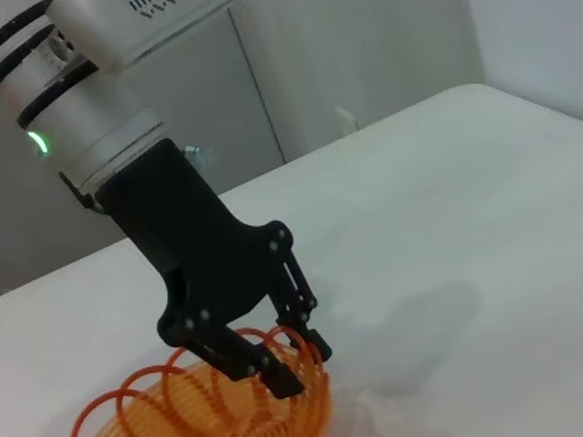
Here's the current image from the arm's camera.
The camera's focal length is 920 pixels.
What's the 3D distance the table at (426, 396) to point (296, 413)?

7.6 cm

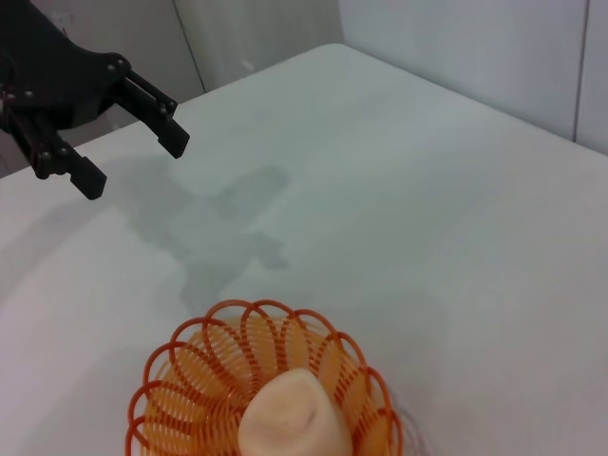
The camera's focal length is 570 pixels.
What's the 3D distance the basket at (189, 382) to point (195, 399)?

1.1 cm

